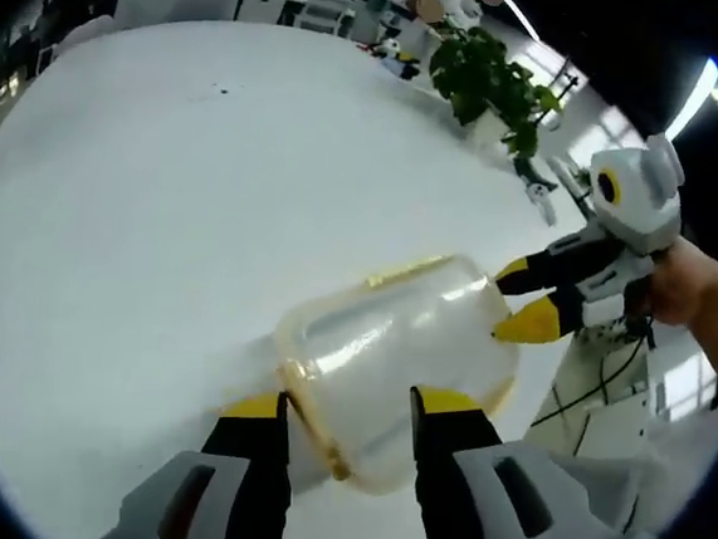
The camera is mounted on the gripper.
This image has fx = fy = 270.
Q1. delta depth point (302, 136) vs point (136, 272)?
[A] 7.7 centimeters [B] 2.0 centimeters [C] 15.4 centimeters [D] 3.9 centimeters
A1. [C]

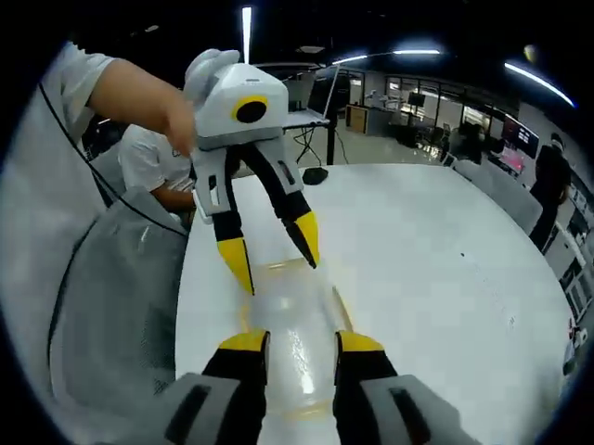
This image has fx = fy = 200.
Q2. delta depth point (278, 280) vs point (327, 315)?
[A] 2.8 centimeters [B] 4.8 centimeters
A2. [B]

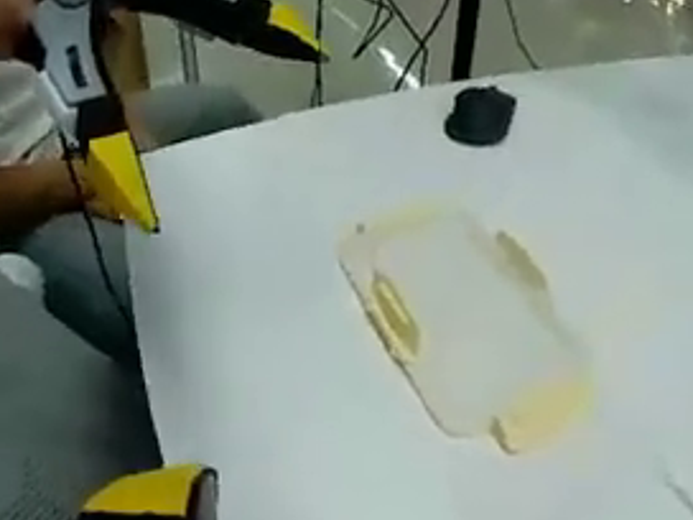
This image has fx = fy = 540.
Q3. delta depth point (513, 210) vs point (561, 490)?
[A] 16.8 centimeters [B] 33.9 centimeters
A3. [A]

